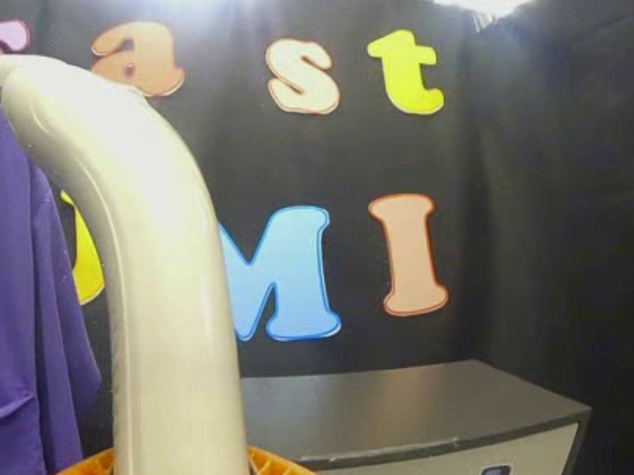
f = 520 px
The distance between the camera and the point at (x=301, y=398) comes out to 66.1 cm.
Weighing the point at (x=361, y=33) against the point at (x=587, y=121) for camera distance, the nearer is the point at (x=587, y=121).
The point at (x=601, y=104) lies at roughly 97.9 cm from the camera.
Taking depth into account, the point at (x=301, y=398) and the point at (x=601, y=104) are 92.4 cm apart.
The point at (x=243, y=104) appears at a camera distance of 114.2 cm.
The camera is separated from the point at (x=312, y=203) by 113.0 cm.
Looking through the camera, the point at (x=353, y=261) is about 112.6 cm away.
